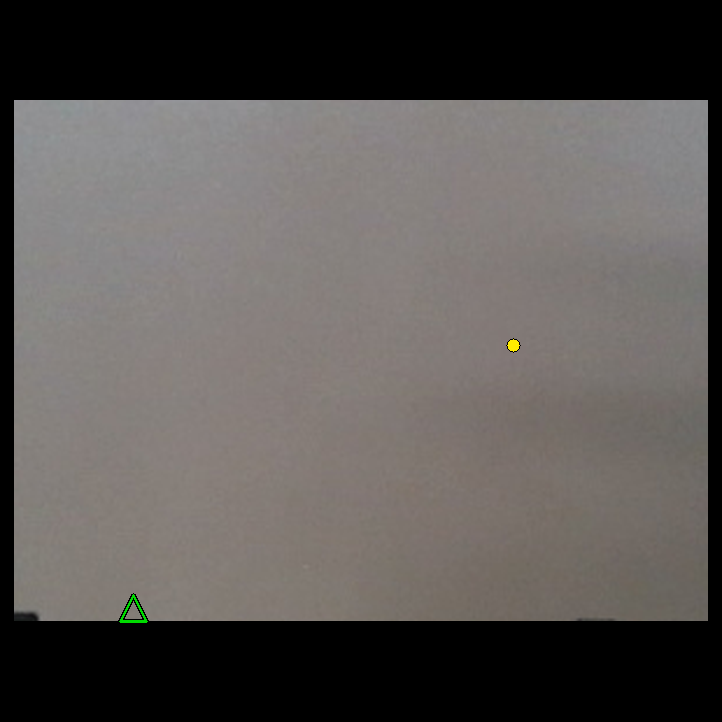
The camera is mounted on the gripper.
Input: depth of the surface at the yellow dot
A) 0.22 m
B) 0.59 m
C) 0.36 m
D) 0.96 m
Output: B
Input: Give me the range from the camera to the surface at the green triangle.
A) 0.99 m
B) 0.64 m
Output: B
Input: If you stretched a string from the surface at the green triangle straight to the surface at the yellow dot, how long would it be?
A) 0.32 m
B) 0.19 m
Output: A
